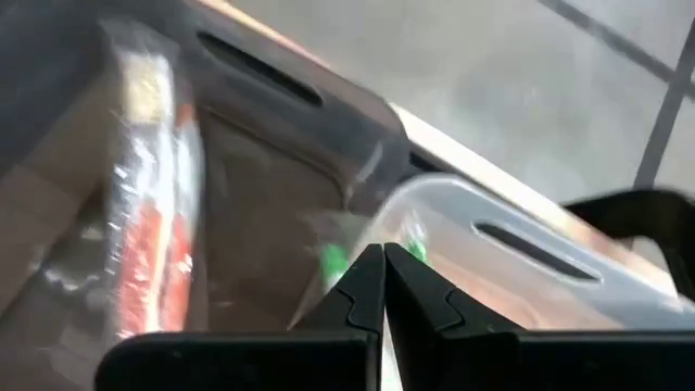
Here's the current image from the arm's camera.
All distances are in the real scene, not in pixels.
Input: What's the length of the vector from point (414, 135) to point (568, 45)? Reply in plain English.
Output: I'd say 136.7 centimeters.
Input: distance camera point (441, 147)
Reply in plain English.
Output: About 19.8 centimeters.
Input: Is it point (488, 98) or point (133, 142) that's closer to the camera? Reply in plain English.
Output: It's point (133, 142).
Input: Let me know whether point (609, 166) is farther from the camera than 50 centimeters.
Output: yes
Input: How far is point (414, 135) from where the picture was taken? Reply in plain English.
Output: The depth is 19.3 centimeters.
